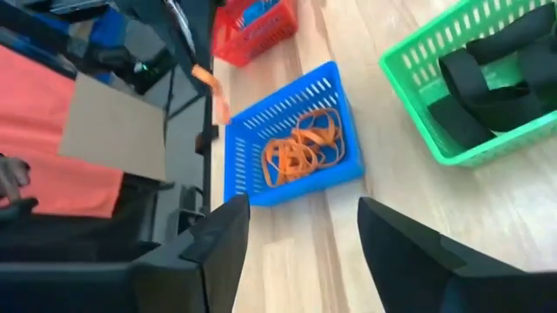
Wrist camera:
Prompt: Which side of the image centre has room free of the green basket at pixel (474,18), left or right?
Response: Left

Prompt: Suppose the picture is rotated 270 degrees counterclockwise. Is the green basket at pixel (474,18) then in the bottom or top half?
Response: Bottom

